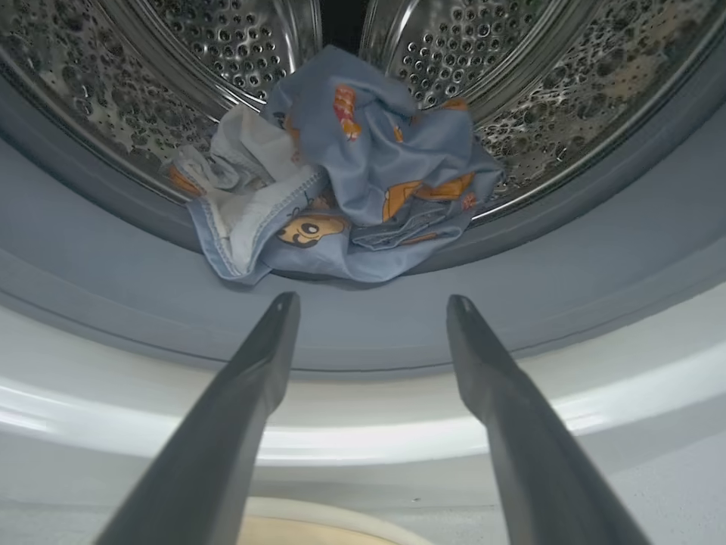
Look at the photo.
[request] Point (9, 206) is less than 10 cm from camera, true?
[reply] no
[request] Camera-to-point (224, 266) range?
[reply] 21.7 cm
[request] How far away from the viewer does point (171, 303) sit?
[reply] 20.1 cm
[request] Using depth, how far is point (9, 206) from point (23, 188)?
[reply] 1.3 cm
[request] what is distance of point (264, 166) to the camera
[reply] 21.6 cm
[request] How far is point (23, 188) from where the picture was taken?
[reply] 17.5 cm
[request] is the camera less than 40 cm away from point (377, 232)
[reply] yes
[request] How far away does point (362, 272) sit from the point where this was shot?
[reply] 22.6 cm
